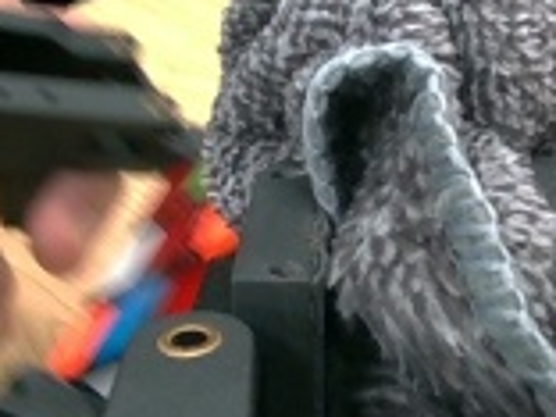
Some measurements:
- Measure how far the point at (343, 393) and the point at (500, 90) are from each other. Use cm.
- 3.7 cm
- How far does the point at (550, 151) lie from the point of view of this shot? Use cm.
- 9.2 cm
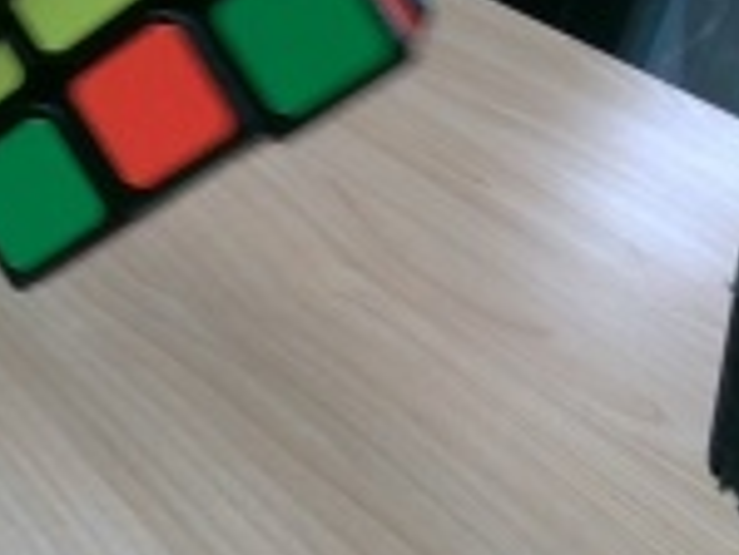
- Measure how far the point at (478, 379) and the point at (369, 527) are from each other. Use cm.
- 7.1 cm
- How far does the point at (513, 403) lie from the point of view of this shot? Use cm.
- 29.9 cm
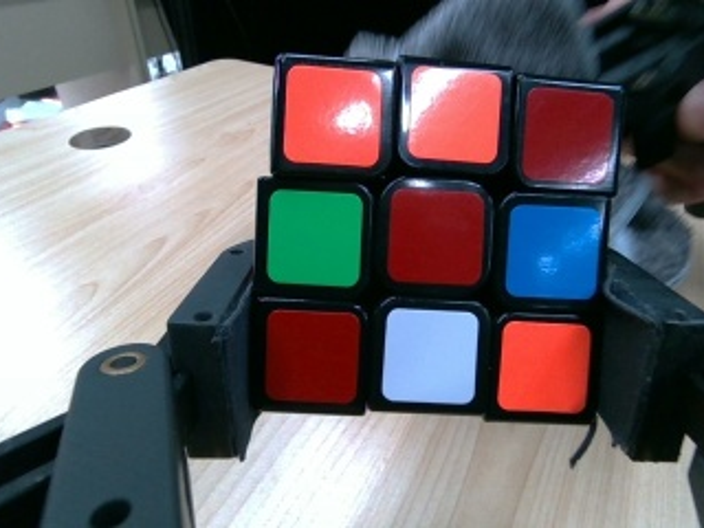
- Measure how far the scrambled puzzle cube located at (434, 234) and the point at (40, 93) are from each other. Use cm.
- 221.2 cm
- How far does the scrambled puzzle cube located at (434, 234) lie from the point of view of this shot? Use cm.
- 8.3 cm
